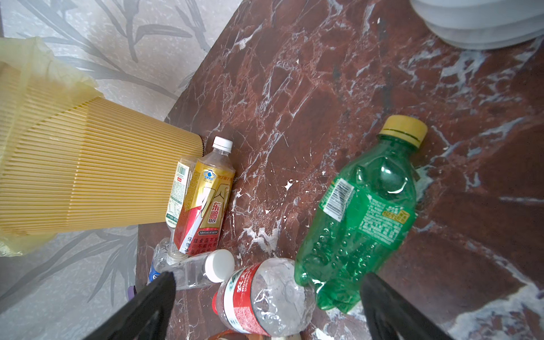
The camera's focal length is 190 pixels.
**Question:** If the robot collected items in top-down order as shown in the photo, which of the green bottle at column 365, row 215 or the yellow cap at column 405, row 128 would be collected earlier?
1. the yellow cap 2. the green bottle
**Answer:** 1

**Question:** Ranked by vertical place in the image, with rank 1 nearest the top edge, which of the yellow cap at column 405, row 128 or the green bottle at column 365, row 215 has the higher-numbered rank?
1. the green bottle 2. the yellow cap
**Answer:** 1

**Question:** From the wrist camera's view, if the gripper slides left, is it moving toward or away from the green bottle at column 365, row 215?
1. toward 2. away from
**Answer:** 2

